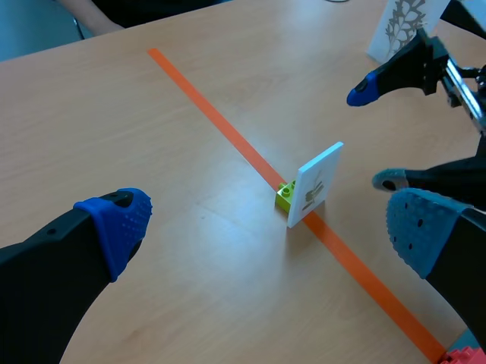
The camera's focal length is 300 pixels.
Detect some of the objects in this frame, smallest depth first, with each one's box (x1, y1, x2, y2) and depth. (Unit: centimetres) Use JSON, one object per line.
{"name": "orange tape strip", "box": [147, 49, 446, 362], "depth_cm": 27.3}
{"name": "white patterned card", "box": [287, 142, 344, 228], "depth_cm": 28.9}
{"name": "green toy brick", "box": [276, 180, 295, 213], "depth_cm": 33.7}
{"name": "white patterned card", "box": [368, 0, 450, 64], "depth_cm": 47.9}

